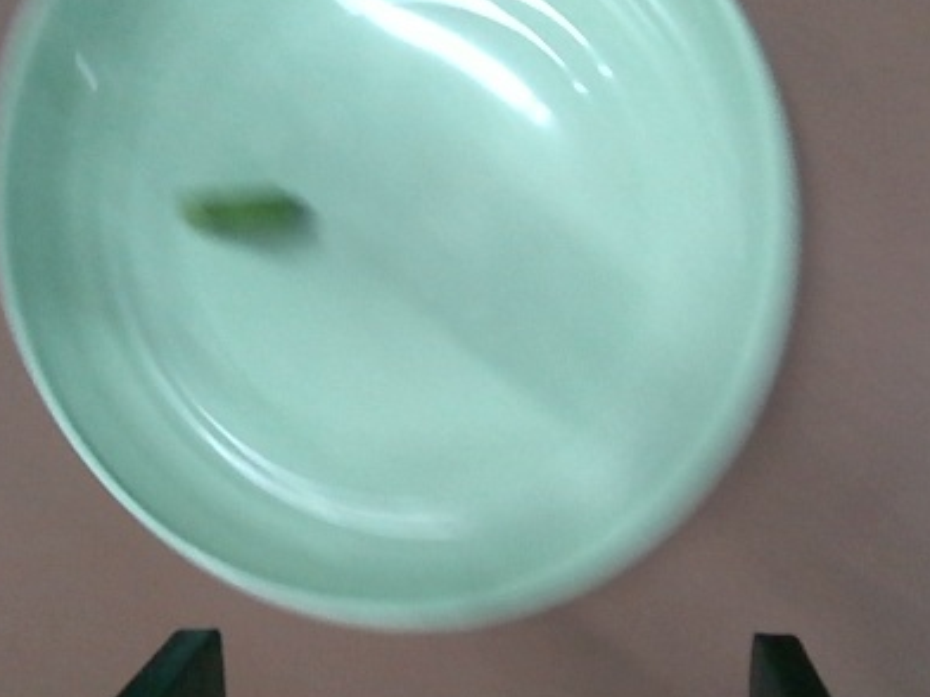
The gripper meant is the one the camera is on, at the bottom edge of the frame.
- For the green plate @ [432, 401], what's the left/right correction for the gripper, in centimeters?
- Left: 1.9 centimeters
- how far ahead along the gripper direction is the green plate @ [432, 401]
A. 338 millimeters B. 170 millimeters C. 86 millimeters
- C
